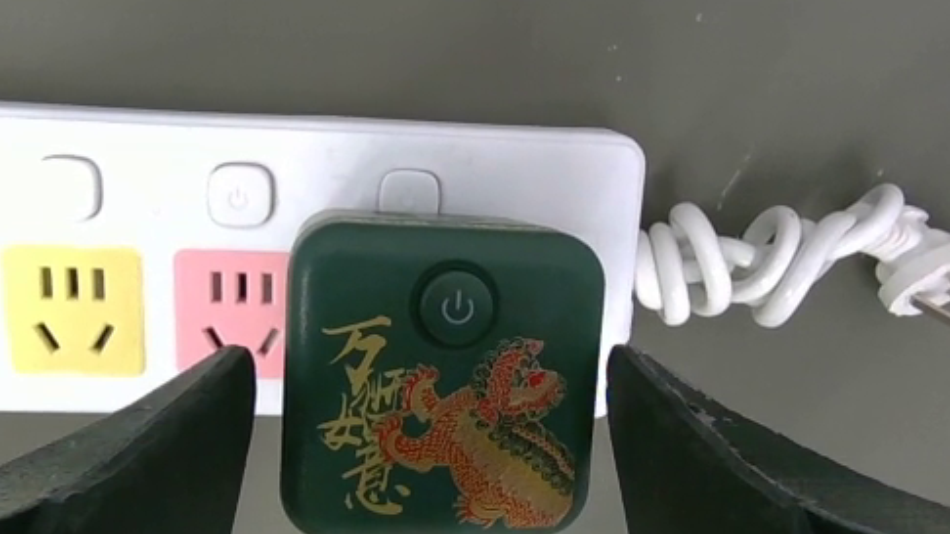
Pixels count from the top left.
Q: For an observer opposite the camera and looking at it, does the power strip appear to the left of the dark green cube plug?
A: No.
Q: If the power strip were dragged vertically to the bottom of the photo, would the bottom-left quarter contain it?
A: Yes.
